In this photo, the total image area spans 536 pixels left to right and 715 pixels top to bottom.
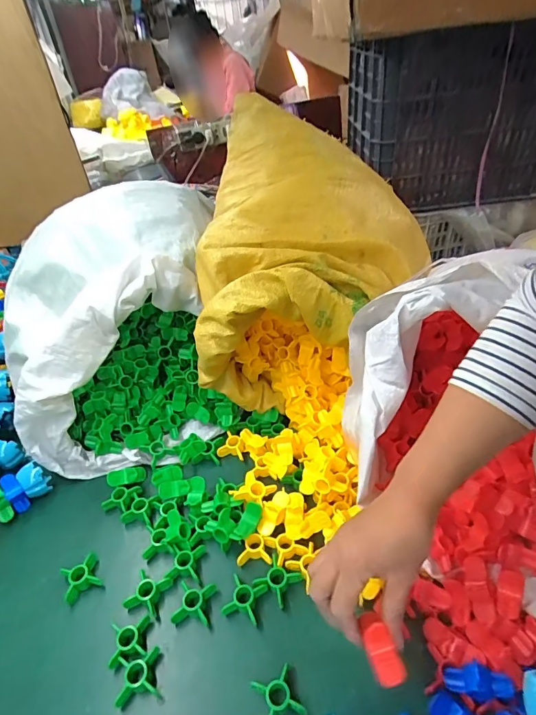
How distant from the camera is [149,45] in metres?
1.258

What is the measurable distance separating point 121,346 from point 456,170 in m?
0.867

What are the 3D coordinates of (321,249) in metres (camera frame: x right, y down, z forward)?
(0.071, -0.143, 0.538)

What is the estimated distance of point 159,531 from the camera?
0.511m

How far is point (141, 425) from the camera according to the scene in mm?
610

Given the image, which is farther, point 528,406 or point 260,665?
point 260,665

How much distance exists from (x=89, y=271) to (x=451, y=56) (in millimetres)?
831

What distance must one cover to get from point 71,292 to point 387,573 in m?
0.537

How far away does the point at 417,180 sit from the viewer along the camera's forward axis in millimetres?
972

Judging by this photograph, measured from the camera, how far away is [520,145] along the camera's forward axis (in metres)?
0.937

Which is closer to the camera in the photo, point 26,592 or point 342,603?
point 342,603

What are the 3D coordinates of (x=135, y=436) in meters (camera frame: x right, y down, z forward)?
(-0.197, 0.117, 0.603)

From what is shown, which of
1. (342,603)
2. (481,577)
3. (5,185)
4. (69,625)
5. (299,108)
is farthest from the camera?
(5,185)

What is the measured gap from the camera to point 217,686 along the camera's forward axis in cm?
40.7

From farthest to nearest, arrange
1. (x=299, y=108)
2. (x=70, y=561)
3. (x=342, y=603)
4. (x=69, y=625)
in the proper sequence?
1. (x=299, y=108)
2. (x=70, y=561)
3. (x=69, y=625)
4. (x=342, y=603)

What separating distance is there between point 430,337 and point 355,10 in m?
0.655

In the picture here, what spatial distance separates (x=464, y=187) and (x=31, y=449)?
106.3cm

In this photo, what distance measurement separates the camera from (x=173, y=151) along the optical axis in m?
1.031

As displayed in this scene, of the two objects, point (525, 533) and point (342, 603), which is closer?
point (342, 603)

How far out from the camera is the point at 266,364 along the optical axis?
2.056 feet

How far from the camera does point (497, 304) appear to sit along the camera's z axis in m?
0.443

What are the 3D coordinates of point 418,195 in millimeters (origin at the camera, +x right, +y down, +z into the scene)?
(369, -398, 995)

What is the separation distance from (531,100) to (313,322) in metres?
0.816
